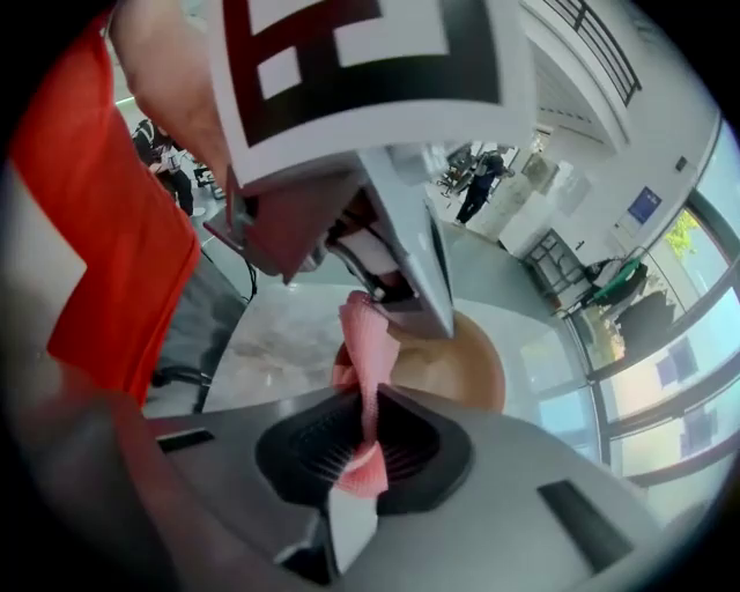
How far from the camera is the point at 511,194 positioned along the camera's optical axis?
2256mm

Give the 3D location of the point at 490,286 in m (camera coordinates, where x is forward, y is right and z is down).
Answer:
(1.692, 1.291, -0.111)

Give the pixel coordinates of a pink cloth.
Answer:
[370,370]

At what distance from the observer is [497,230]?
2.578 metres

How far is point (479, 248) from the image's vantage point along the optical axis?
217.3 centimetres

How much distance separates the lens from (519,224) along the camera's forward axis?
212.0cm

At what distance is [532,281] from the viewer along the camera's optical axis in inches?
80.35

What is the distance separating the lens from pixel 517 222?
216.3 centimetres

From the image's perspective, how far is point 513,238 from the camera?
7.321 ft

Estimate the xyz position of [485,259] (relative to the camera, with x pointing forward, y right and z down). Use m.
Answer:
(2.011, 1.458, -0.479)

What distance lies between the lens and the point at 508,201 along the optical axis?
91.86 inches
